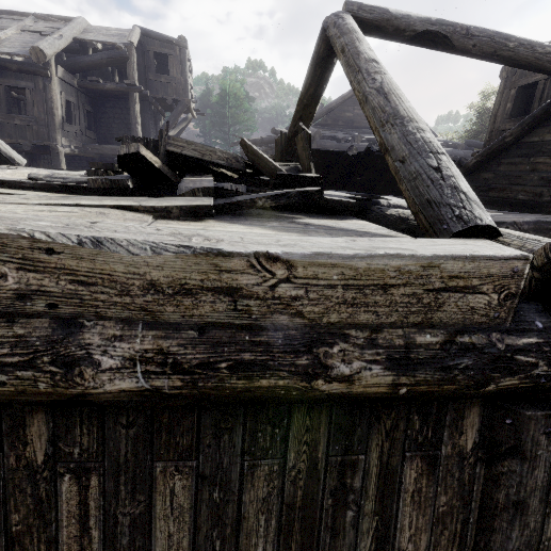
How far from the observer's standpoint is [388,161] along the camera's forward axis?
3162mm

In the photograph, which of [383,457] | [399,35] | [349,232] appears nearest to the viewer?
[383,457]

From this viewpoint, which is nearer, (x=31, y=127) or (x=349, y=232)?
(x=349, y=232)

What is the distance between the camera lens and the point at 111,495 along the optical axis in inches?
72.1

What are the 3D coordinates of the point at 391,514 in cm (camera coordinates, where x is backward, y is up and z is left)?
(-211, -143, -70)

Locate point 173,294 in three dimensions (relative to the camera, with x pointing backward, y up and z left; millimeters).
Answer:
(-1595, -87, 478)

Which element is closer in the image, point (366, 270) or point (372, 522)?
point (366, 270)

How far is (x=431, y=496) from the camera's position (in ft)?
6.95

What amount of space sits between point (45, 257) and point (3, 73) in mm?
15863

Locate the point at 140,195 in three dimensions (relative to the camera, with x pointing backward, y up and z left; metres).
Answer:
(-3.79, 0.90, 1.52)

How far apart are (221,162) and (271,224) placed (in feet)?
7.09

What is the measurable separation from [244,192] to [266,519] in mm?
2985

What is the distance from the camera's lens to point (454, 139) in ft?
82.2

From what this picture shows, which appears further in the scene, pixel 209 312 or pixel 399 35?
pixel 399 35

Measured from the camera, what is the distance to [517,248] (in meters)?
2.13

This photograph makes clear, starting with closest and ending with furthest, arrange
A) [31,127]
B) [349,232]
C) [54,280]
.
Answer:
[54,280] < [349,232] < [31,127]

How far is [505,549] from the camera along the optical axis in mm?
2122

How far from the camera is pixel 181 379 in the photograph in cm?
161

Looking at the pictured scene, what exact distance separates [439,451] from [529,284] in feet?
3.74

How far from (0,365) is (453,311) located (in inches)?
85.4

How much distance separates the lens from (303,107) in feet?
23.7

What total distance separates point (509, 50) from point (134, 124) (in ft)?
48.3

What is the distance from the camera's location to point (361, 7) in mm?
5480
